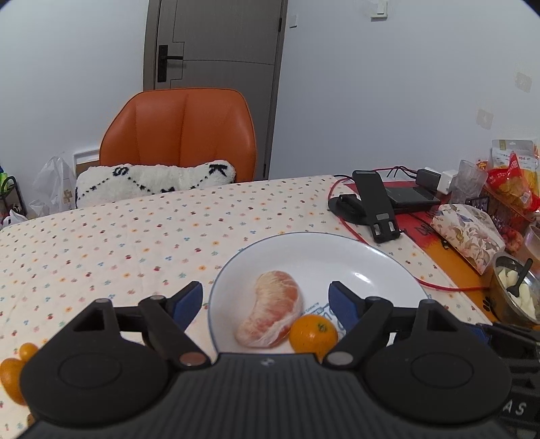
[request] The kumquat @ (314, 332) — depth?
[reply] approximately 0.173m
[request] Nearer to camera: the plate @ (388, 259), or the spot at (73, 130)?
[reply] the plate @ (388, 259)
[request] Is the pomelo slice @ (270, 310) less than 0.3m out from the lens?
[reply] yes
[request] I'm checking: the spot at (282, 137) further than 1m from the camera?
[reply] yes
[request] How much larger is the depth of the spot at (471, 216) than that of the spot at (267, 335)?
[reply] approximately 0.148m
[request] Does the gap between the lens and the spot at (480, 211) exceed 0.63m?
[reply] no
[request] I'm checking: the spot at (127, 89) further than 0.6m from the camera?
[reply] yes
